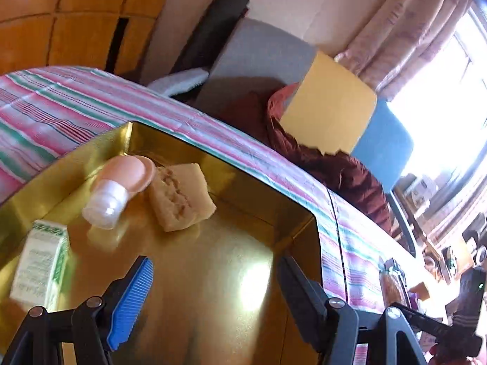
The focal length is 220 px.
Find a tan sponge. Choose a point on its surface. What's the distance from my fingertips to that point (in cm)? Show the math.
Where the fingertips would meet: at (214, 255), depth ≈ 13.1 cm
Tan sponge: at (181, 201), depth ≈ 20.8 cm
Forward = object depth − fingertip depth = 20.8 − 13.1 = 7.7 cm
Right of the fingertips ≈ -3.2 cm
Down from the fingertips ≈ -3.3 cm
Straight-line distance = √(forward² + right² + down²) = √(7.7² + (-3.2)² + (-3.3)²) = 9.0 cm
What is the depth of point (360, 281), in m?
0.285
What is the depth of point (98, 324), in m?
0.062
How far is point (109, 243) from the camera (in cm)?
18.7
